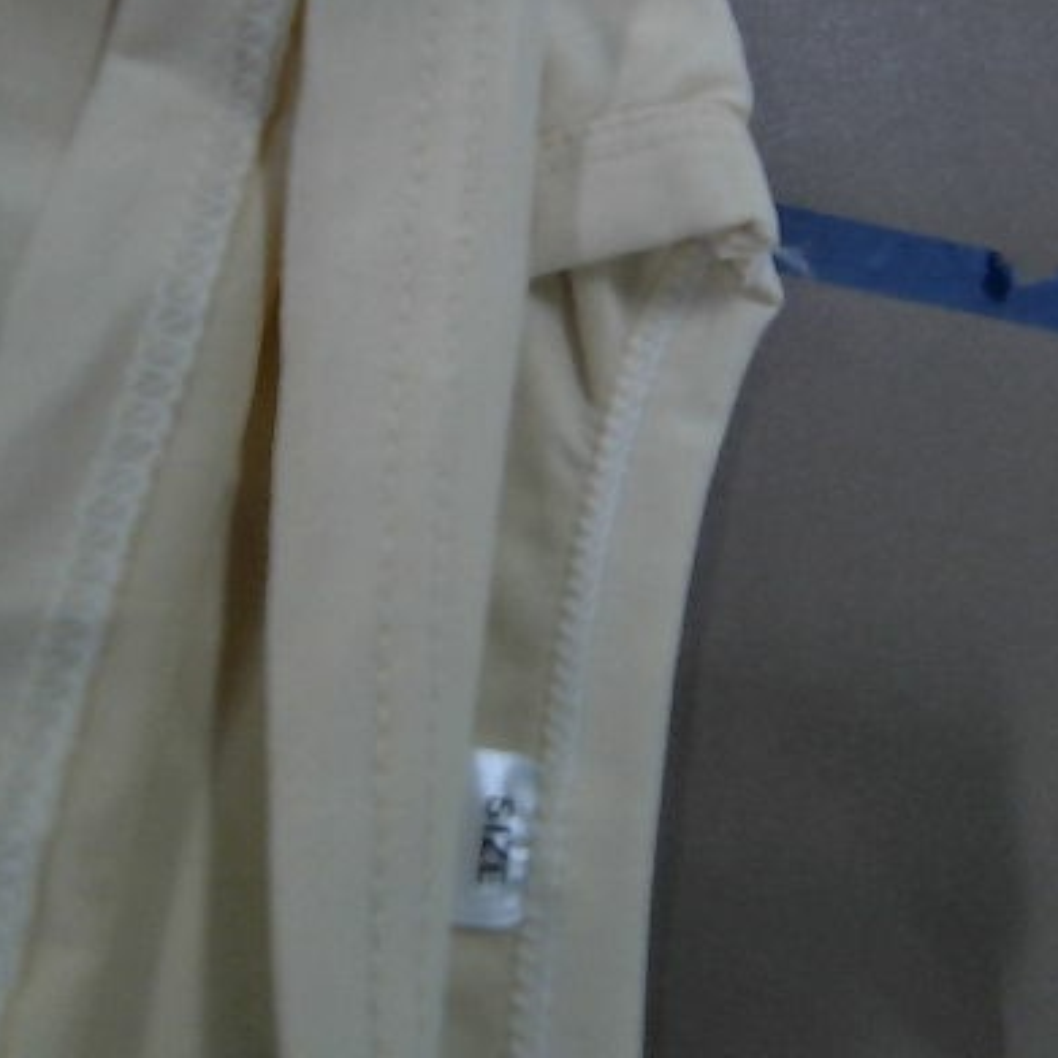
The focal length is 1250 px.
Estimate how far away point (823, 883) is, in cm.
16.0
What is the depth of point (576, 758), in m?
0.149
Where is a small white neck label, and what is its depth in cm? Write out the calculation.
Location: (497, 836)
Opposite edges: (488, 929), (509, 751)
Apparent span = √((509 - 488)² + (929 - 751)²) = 179 px
Real span ≈ 2.0 cm
Depth = focal length × real span / apparent span = 1250 × 2.0 / 179 = 14.0 cm
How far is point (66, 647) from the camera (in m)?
0.135
